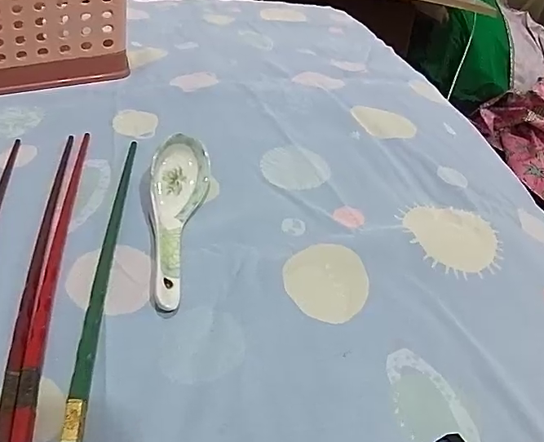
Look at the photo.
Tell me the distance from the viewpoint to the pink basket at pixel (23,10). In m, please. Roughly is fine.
About 0.36 meters
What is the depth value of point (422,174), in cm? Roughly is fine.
About 35 centimeters
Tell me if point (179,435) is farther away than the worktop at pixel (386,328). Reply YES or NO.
NO
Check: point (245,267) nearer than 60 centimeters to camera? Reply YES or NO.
YES
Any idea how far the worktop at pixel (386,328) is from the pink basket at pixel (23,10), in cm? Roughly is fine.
About 37 centimeters
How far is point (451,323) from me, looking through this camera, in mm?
About 243 millimeters
